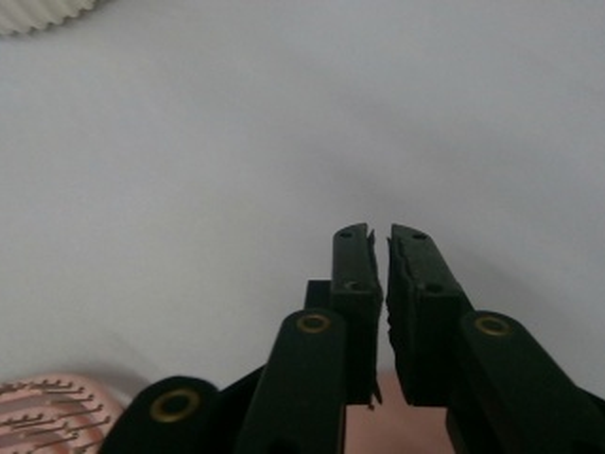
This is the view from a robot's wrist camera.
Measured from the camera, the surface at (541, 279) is 14 cm away.
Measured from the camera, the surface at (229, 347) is 15 cm away.
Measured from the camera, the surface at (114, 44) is 19 cm away.
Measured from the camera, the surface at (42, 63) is 19 cm away.
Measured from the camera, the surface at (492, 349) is 6 cm away.
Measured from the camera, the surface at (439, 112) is 17 cm away.
